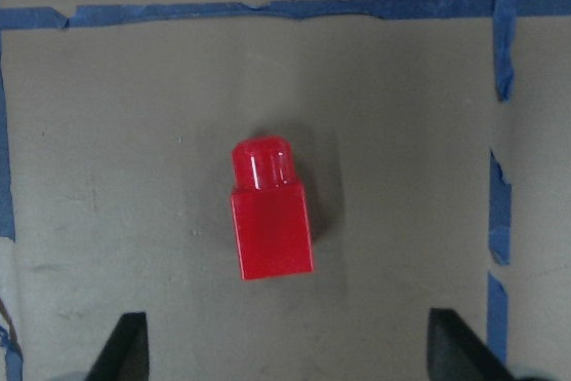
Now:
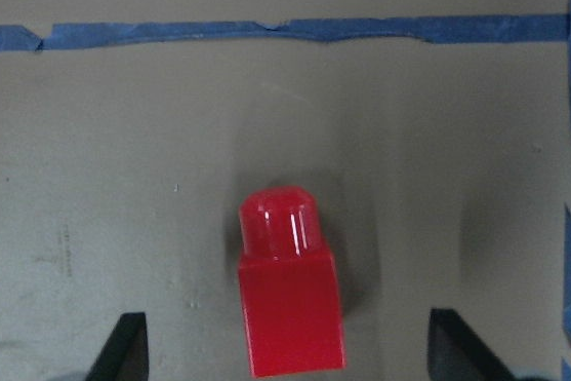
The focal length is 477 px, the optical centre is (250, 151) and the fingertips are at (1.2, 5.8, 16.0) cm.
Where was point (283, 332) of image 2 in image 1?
[266, 245]
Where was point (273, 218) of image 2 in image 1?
[257, 160]
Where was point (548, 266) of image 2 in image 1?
[477, 199]
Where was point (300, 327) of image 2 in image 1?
[279, 241]
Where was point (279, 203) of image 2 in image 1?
[262, 149]
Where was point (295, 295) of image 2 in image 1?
[275, 217]
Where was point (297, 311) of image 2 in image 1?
[276, 229]
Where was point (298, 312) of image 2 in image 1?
[277, 230]
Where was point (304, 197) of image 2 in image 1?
[282, 144]
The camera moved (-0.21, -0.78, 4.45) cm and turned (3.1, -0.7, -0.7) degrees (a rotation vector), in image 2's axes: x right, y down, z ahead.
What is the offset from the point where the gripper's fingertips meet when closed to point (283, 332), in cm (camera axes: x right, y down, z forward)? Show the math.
In image 1: (266, 245)
Lens distortion: small
With the camera's turn undone = (266, 245) rotated by (-3.1, 0.7, 0.7) degrees = (271, 272)
Disparity in y = 272 − 332 = -60 px
Pixels from centre = 272 − 151 = 121 px
Depth = (focal length × move down − pixels from centre × move ahead) ÷ disparity = (477 × (-0.78) − 121 × 4.45) ÷ (-60) = (-372.06 − 538.45) ÷ (-60) = -910.51 ÷ (-60) = 15.2 cm
Right of the camera = (x − centre x) × depth ÷ focal length = (283 − 250) × 15.2 ÷ 477 = 1.1 cm
Down from the camera = (y − centre y) × depth ÷ focal length = (332 − 151) × 15.2 ÷ 477 = 5.8 cm
From the fingertips = (right, down, depth) − fingertips = (1.1, 5.8, 15.2) − (1.2, 5.8, 16.0) = (-0.1, 0.0, -0.8) cm
Between the fingers? yes
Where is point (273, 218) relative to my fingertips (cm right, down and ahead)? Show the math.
In image 1: (257, 160)
Lens distortion: small
With the camera's turn undone = (257, 160) rotated by (-3.1, 0.7, 0.7) degrees = (263, 186)
Disparity in y = 186 − 218 = -32 px
Pixels from centre = 186 − 151 = 35 px
Depth = (focal length × move down − pixels from centre × move ahead) ÷ disparity = (477 × (-0.78) − 35 × 4.45) ÷ (-32) = (-372.06 − 155.75) ÷ (-32) = -527.81 ÷ (-32) = 16.5 cm
Right of the camera = (x − centre x) × depth ÷ focal length = (273 − 250) × 16.5 ÷ 477 = 0.8 cm
Down from the camera = (y − centre y) × depth ÷ focal length = (218 − 151) × 16.5 ÷ 477 = 2.3 cm
From the fingertips = (right, down, depth) − fingertips = (0.8, 2.3, 16.5) − (1.2, 5.8, 16.0) = (-0.4, -3.5, 0.5) cm
Between the fingers? no
